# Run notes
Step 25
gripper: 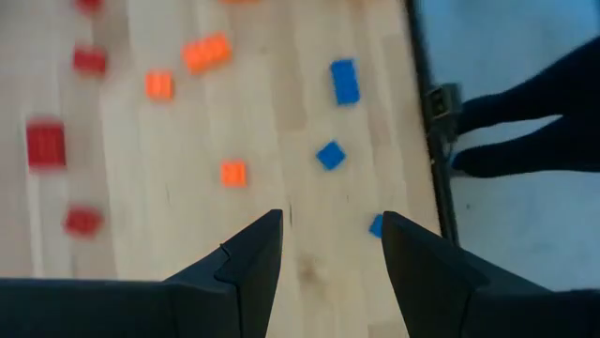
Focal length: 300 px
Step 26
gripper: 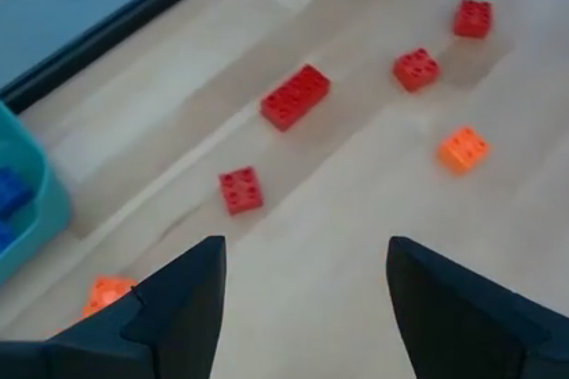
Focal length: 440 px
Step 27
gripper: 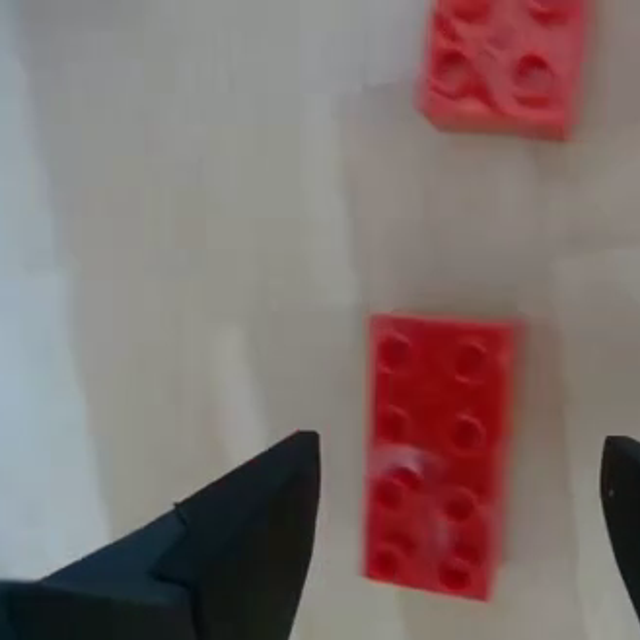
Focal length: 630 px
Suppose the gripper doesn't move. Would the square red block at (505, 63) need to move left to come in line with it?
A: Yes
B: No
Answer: A
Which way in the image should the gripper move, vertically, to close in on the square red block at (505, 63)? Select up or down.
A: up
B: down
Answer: A
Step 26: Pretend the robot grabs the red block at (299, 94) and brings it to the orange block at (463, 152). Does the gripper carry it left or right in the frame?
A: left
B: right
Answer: B
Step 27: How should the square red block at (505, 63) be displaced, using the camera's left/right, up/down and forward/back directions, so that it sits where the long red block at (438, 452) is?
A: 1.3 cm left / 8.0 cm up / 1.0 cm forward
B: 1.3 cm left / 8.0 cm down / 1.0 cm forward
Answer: B
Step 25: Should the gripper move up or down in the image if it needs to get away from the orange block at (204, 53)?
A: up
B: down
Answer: B
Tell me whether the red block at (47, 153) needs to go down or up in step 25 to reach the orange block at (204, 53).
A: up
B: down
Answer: A
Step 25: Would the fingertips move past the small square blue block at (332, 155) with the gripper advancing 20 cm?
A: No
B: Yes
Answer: A
